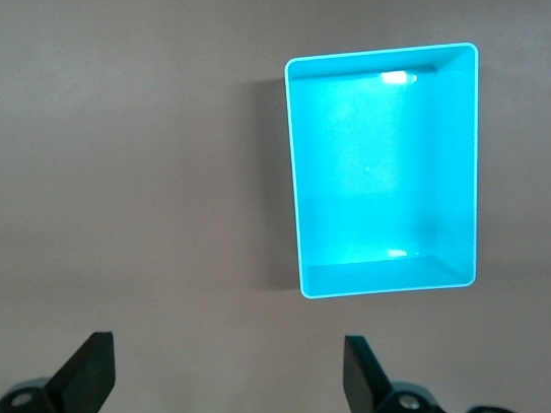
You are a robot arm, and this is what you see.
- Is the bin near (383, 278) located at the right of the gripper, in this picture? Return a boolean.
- True
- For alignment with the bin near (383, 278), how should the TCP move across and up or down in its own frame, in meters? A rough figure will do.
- Right by 0.19 m, down by 0.10 m.
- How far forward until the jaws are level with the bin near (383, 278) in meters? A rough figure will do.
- 0.38 m.
